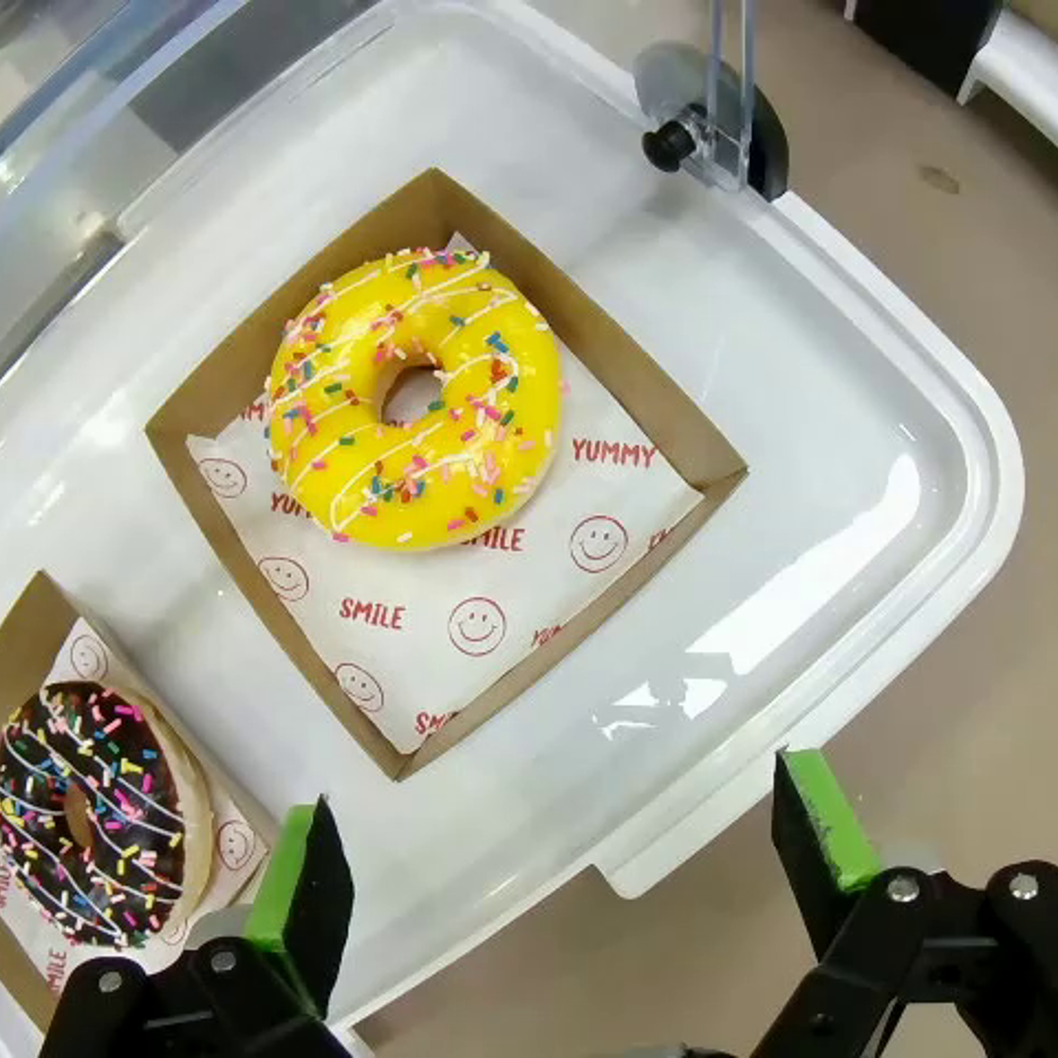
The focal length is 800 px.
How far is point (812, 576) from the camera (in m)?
0.227
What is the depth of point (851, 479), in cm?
22.8
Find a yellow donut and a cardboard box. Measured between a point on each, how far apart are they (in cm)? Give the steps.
Yellow donut: at (426, 483), depth ≈ 21.9 cm
Cardboard box: at (433, 208), depth ≈ 24.6 cm
Offset in the image plane ≈ 9.3 cm
Depth offset = 24.6 - 21.9 = 2.7 cm
Total distance = sqrt(offset in the image plane^2 + depth offset^2) = sqrt(9.3^2 + 2.7^2) = 9.7 cm
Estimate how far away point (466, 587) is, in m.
0.246
